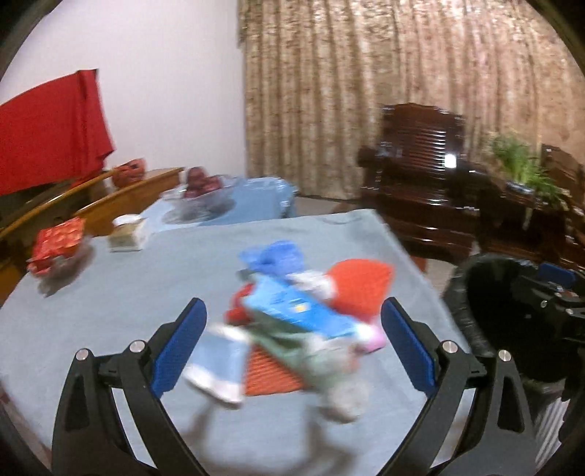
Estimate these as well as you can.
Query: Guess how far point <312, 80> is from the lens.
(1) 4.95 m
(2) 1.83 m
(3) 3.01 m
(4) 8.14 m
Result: (2)
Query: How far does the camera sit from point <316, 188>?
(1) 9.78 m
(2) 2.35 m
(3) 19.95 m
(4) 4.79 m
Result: (2)
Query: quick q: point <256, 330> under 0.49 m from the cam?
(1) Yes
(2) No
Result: (1)
